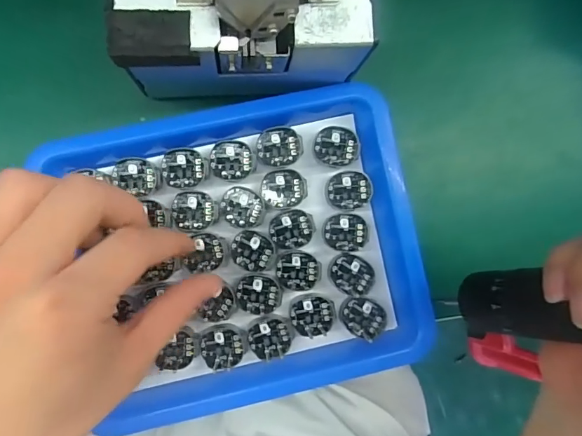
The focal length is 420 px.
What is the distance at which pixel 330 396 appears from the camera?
0.365m

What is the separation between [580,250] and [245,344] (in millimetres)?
178

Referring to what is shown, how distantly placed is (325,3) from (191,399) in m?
0.233

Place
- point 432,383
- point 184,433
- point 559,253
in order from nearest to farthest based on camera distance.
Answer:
point 559,253 → point 184,433 → point 432,383

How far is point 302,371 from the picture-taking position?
0.876ft

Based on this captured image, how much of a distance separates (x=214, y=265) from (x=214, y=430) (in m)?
0.156

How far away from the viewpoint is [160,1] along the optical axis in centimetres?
19.0

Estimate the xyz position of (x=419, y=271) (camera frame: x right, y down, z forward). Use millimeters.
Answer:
(78, 33, 259)

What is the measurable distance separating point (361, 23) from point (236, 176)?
0.110 m

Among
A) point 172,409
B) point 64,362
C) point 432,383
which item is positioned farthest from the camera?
point 432,383

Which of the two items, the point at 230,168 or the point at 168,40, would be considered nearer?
the point at 168,40

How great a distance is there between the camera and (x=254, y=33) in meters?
0.199

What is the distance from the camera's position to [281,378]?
0.873ft

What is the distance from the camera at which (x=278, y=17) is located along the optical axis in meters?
0.192

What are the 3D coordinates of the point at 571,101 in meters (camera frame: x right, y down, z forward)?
(0.195, -0.081, 0.304)

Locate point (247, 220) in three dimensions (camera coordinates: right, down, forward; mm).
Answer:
(-27, 2, 260)

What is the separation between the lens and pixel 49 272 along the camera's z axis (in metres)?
0.150

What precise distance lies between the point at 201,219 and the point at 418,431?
33.8 centimetres

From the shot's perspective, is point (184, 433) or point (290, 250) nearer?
point (290, 250)

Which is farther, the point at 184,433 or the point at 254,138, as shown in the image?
the point at 184,433

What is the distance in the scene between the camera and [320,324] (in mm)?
262

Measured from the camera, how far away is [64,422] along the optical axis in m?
0.157

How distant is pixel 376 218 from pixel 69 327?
0.190m
